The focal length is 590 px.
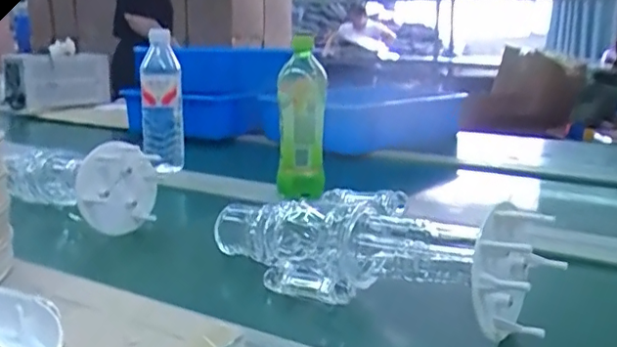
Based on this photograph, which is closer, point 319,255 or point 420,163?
point 319,255

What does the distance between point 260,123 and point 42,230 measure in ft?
1.96

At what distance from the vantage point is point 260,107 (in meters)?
1.35

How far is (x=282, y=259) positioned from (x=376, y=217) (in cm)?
10.0

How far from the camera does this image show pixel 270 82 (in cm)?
129.9

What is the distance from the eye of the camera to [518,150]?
138.0cm

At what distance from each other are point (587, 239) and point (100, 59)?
1.85 meters

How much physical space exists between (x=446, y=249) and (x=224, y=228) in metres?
0.25

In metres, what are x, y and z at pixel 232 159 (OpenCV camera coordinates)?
(-0.180, -0.032, 1.392)

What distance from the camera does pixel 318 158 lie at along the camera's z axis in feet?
2.78

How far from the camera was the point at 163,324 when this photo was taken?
477 mm

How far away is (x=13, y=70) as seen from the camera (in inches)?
72.08

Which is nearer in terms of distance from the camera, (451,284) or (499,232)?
(499,232)

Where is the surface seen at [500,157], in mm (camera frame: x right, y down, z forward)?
(482, -39, 1475)

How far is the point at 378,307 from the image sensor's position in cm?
56.9

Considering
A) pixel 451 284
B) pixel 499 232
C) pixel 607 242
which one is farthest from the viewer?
pixel 607 242

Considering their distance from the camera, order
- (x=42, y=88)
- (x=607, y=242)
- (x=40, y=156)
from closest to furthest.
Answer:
(x=607, y=242)
(x=40, y=156)
(x=42, y=88)

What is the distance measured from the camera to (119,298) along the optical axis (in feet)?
1.67

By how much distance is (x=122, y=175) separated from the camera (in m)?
0.70

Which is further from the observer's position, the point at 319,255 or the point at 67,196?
the point at 67,196

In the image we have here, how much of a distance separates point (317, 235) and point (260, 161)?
2.548 feet

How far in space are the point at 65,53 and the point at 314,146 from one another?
1509mm

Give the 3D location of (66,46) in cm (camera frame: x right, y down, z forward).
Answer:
(-81.9, -43.1, 200.9)
